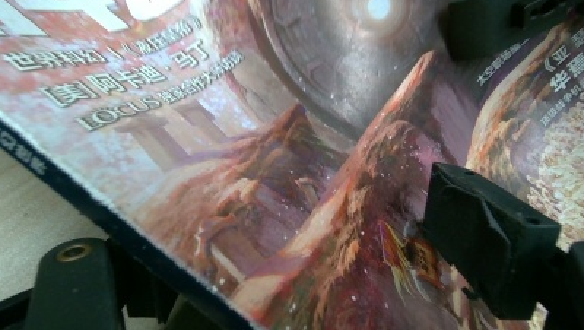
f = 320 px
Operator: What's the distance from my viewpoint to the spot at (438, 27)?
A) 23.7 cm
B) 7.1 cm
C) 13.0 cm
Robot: C)
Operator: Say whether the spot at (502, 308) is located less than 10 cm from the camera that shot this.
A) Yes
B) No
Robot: A)
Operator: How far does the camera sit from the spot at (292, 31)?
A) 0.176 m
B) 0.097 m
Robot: B)
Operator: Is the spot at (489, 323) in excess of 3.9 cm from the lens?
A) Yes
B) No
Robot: A)
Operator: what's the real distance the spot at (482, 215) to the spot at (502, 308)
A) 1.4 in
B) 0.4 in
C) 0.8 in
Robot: C)
